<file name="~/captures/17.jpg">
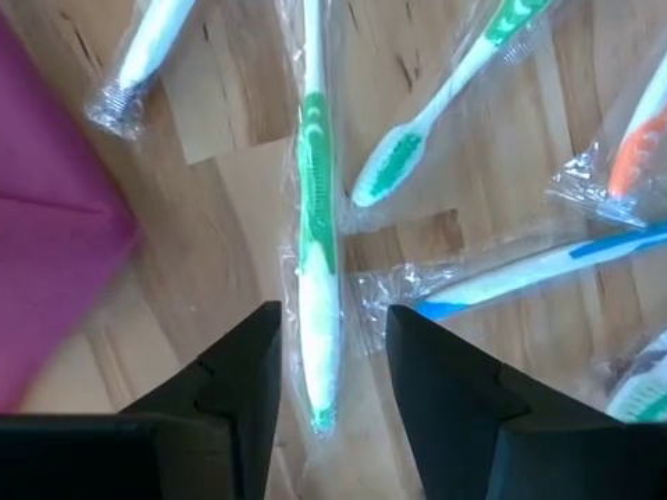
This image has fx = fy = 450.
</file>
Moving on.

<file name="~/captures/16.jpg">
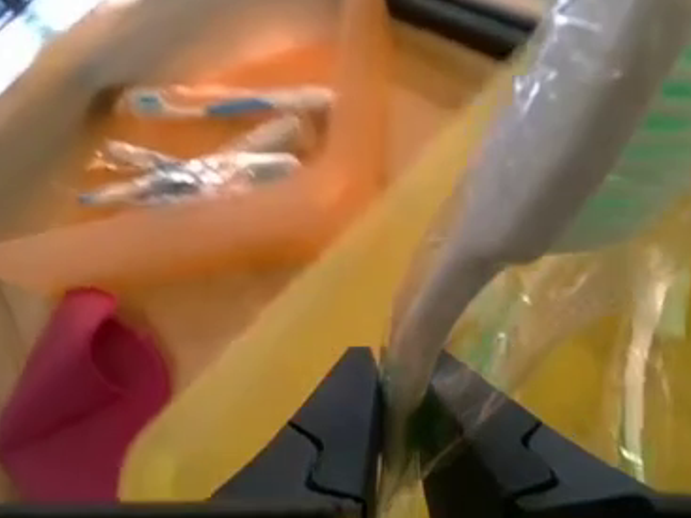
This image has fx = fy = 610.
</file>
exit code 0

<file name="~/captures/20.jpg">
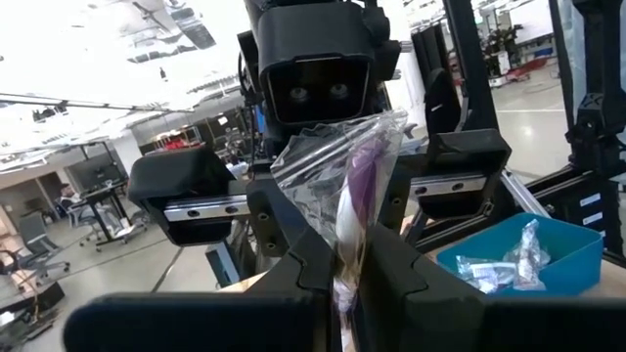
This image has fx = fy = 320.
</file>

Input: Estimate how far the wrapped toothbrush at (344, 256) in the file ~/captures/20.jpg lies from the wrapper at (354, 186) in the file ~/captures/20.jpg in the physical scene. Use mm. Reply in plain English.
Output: The distance is about 19 mm.
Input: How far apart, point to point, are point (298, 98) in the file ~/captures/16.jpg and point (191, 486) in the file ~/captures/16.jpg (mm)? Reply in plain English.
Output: Around 220 mm, point to point.
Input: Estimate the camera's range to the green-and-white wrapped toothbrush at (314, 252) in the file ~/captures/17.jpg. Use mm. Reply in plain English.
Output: About 157 mm from the camera.
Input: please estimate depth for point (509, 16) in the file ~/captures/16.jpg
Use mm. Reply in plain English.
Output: 307 mm or so.
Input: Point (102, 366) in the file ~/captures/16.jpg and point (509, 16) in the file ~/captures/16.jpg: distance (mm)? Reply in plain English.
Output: Somewhere around 270 mm.
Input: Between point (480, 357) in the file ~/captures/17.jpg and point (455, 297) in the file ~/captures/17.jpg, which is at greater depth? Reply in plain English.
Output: Point (455, 297) in the file ~/captures/17.jpg is the more distant one.
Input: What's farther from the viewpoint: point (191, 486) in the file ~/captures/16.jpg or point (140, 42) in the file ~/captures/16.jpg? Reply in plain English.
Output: Point (140, 42) in the file ~/captures/16.jpg lies farther out.
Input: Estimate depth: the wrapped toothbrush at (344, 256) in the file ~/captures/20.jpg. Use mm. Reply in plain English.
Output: The camera is 82 mm from the wrapped toothbrush at (344, 256) in the file ~/captures/20.jpg.
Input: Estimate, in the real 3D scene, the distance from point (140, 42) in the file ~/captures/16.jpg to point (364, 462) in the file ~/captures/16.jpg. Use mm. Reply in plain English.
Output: Looks like 434 mm.
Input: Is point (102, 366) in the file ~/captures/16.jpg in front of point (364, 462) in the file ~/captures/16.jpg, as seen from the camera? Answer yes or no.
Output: No.
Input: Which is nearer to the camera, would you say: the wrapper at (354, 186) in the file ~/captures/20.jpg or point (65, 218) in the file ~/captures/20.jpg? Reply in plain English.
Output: The wrapper at (354, 186) in the file ~/captures/20.jpg sits closer.
